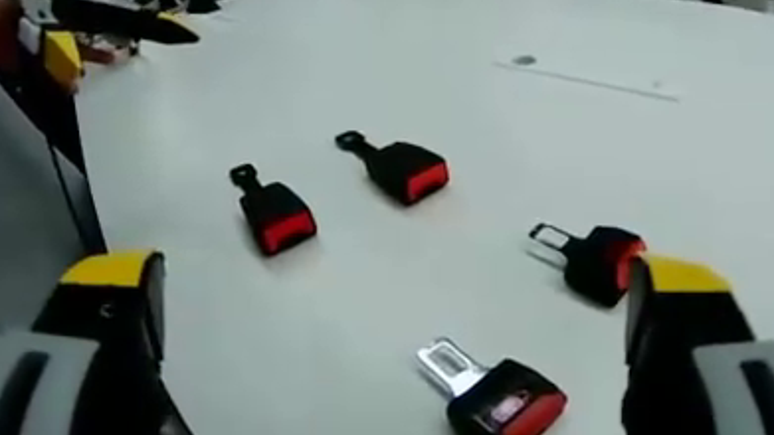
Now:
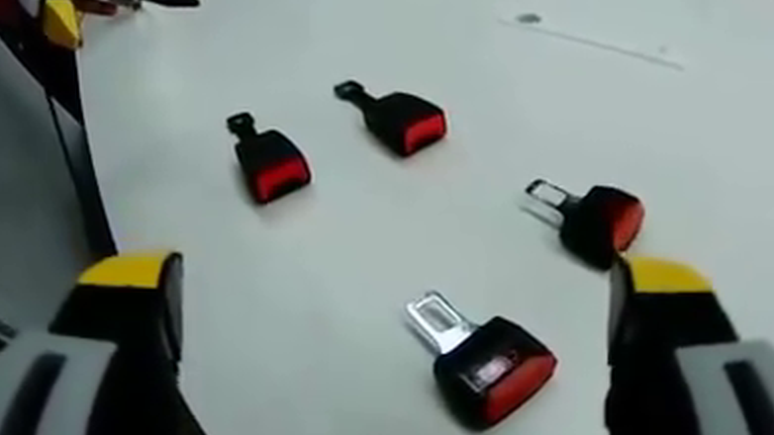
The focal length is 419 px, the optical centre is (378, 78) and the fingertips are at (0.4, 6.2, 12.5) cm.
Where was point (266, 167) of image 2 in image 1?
[271, 219]
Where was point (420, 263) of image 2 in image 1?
[429, 310]
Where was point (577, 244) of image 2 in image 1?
[581, 284]
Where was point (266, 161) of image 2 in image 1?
[271, 213]
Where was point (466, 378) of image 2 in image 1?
[479, 419]
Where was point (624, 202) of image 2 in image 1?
[626, 241]
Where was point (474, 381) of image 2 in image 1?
[487, 421]
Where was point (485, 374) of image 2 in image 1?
[498, 414]
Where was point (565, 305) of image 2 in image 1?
[573, 344]
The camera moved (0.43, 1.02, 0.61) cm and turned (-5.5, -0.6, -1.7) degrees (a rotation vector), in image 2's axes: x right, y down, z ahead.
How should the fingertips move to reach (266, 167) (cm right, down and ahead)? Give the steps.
Match in image 1: (271, 219)
Lens distortion: too large to triangulate
Estimated depth ~ 31.1 cm
Right of the camera ~ -8.7 cm
Down from the camera ~ 6.9 cm
From the fingertips = (right, down, depth) - fingertips = (-8.7, 6.9, 31.1) - (0.4, 6.2, 12.5) = (-9.1, 0.7, 18.6) cm
Between the fingers? no
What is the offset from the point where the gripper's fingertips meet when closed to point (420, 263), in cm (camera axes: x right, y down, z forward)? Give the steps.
Match in image 1: (429, 310)
Lens distortion: too large to triangulate
Estimated depth ~ 25.1 cm
Right of the camera ~ 2.7 cm
Down from the camera ~ 12.0 cm
From the fingertips = (right, down, depth) - fingertips = (2.7, 12.0, 25.1) - (0.4, 6.2, 12.5) = (2.3, 5.8, 12.6) cm
Between the fingers? no
